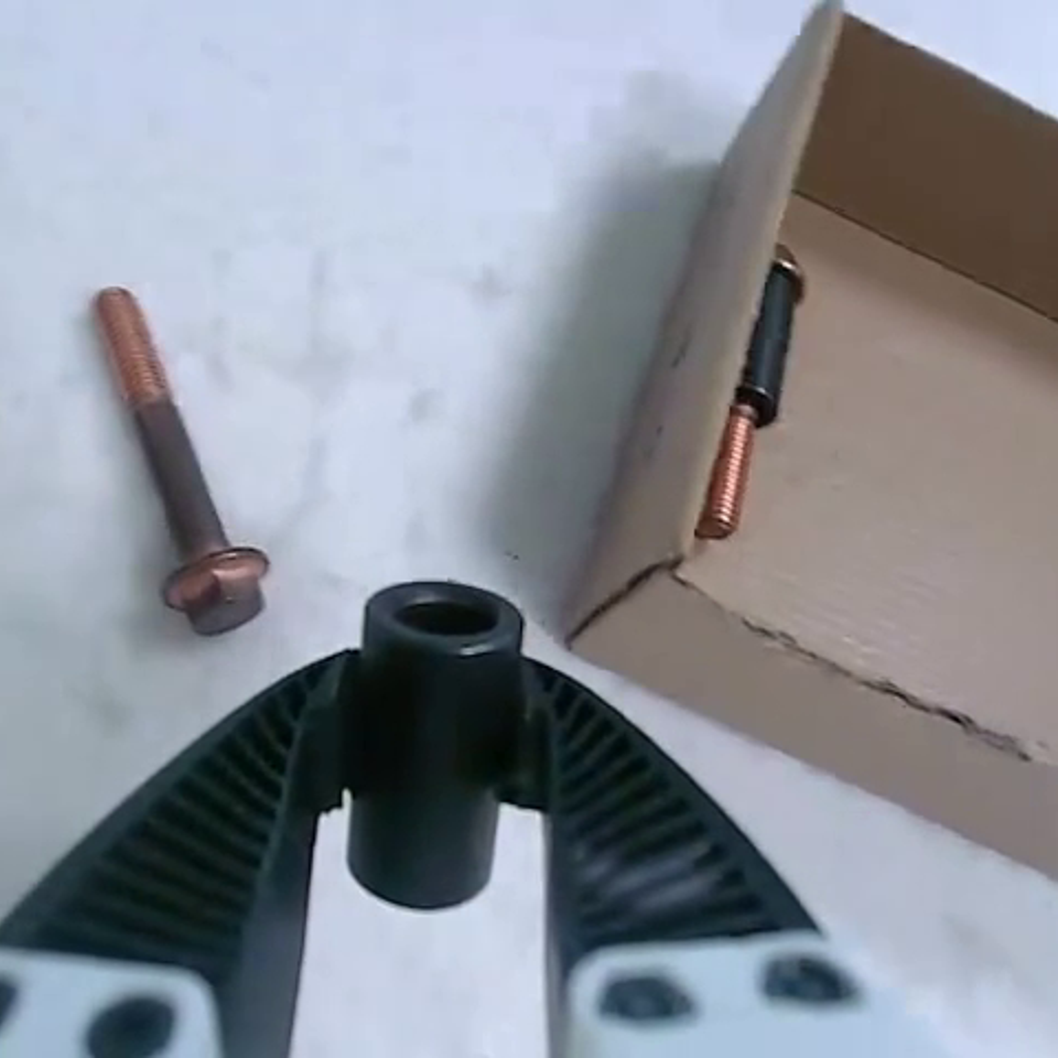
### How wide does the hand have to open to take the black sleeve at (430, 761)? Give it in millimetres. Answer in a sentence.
A grasp on the black sleeve at (430, 761) requires a jaw opening of about 22 millimeters.

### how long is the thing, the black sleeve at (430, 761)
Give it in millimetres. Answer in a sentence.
The longest measurement of the black sleeve at (430, 761) is around 41 millimeters.

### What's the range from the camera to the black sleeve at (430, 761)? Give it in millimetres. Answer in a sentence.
In this image, the depth of the black sleeve at (430, 761) is roughly 117 millimeters.

